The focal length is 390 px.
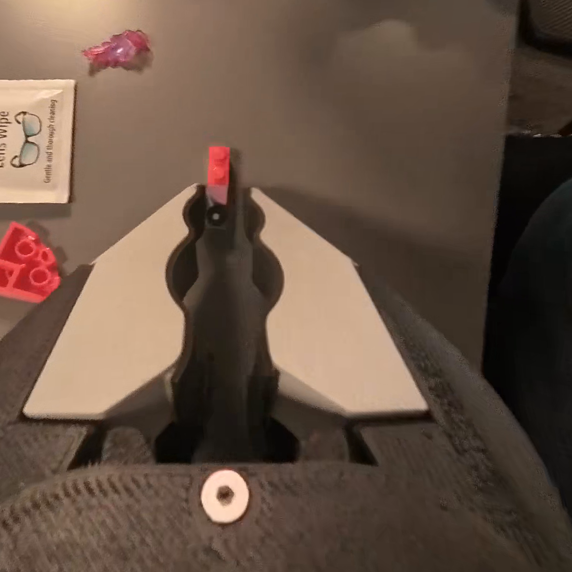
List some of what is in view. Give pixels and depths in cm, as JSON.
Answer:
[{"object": "small red brick", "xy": [219, 165], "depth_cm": 14.4}, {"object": "wipe packet", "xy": [0, 142], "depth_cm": 12.8}, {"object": "grey table", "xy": [318, 94], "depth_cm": 16.6}]

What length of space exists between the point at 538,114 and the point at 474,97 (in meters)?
1.134

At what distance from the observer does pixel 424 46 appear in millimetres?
183

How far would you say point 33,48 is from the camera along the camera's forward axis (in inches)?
5.37

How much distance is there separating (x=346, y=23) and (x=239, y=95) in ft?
0.221

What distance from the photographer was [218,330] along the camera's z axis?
0.142m

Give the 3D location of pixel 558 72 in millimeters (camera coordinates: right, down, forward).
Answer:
(741, -609, 1123)

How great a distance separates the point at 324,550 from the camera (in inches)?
2.04

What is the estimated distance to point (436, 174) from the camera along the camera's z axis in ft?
0.570

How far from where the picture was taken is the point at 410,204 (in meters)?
0.169

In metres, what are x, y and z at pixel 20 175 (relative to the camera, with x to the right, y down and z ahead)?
(-0.100, -0.042, 0.128)

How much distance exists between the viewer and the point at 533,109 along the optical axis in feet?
3.554

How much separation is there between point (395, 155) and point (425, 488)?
0.459ft

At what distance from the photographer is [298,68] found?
0.542 feet

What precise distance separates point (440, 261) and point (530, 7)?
28.1 cm
